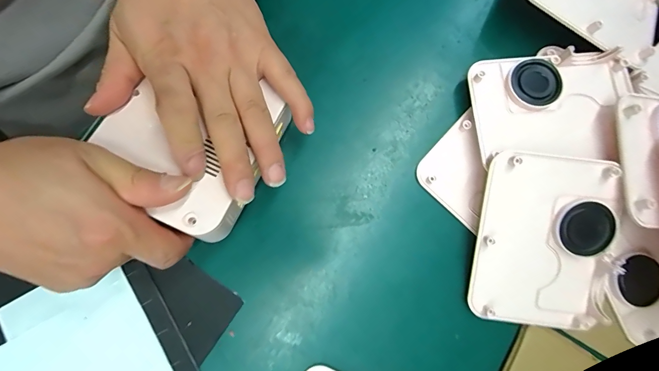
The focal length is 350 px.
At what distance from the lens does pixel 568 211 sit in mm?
252

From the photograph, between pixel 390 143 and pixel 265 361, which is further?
pixel 390 143

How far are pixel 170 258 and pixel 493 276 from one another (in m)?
0.227

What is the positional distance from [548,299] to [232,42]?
0.950 ft

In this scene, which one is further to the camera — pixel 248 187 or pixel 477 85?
pixel 477 85

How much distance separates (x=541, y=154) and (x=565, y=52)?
89mm

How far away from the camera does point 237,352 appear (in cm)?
25.9

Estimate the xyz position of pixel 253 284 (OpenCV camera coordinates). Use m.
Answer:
(-0.059, 0.076, 0.269)

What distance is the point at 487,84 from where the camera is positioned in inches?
10.96

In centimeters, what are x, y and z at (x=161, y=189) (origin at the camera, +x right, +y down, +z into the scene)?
(-9.5, 0.2, 19.8)

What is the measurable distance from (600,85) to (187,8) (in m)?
0.313

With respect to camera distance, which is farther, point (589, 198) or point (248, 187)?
point (589, 198)

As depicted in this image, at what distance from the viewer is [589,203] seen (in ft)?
0.820

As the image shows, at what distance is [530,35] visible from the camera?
1.009 ft

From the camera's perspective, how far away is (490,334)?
26.5 cm

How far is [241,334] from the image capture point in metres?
0.262

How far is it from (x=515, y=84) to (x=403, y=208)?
130 millimetres

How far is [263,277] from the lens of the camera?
27.1 centimetres

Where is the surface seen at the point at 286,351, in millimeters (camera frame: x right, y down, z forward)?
(-32, 124, 261)

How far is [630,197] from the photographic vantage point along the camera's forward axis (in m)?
0.243
